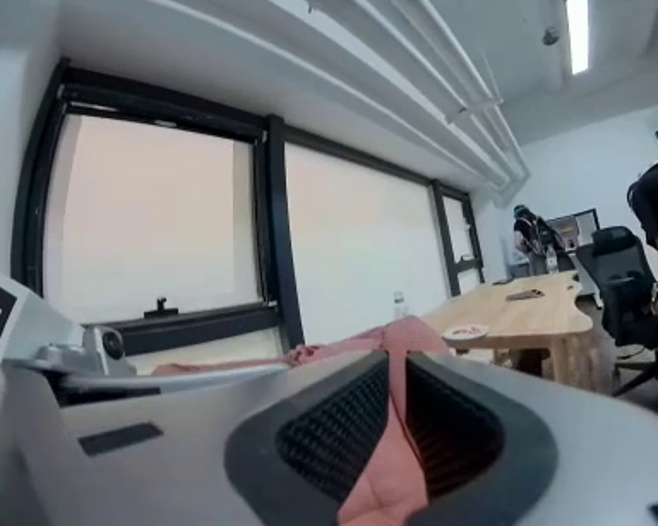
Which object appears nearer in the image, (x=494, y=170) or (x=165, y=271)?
(x=165, y=271)

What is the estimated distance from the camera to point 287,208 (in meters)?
1.16

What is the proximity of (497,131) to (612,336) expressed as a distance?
1.90 meters

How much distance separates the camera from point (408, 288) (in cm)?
182.4

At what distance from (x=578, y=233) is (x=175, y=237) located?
11.953 ft

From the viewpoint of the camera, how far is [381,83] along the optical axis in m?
1.21

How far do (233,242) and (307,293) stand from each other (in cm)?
41.3

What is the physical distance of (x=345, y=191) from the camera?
1.55m

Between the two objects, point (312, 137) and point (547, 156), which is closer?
point (312, 137)

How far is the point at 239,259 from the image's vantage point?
111.8 centimetres

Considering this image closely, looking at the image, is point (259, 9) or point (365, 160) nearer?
point (259, 9)

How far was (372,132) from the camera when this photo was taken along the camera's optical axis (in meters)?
1.38

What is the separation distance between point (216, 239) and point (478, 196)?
309.1 centimetres

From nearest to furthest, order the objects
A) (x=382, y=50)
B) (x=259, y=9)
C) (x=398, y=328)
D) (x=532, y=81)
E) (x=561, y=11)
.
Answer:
(x=398, y=328) < (x=259, y=9) < (x=382, y=50) < (x=561, y=11) < (x=532, y=81)

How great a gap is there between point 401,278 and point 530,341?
1.20 meters

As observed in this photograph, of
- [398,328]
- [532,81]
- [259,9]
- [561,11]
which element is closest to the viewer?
[398,328]

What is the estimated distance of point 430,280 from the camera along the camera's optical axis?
2.06 metres

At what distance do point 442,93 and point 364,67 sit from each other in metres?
0.57

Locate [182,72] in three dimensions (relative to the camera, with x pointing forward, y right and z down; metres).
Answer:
(0.824, -0.612, -0.693)

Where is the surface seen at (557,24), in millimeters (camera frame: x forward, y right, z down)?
(1293, 2244, -2535)

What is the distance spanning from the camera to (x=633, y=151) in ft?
5.50

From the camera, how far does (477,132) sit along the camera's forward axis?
1.78m

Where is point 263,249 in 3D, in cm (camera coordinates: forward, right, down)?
(112.3, -28.2, -5.5)
